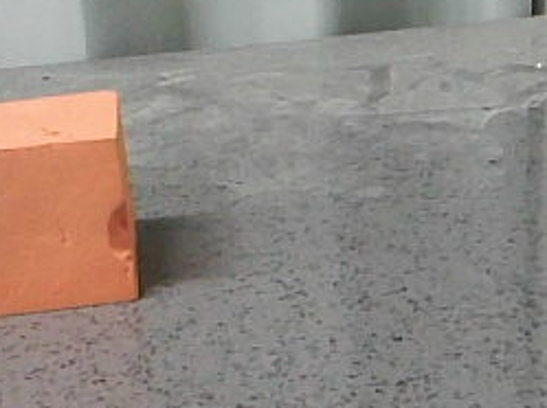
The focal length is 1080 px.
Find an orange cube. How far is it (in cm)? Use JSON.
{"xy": [38, 170], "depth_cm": 36.3}
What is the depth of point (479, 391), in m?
0.309
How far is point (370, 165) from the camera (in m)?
0.490
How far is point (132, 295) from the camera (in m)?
0.384
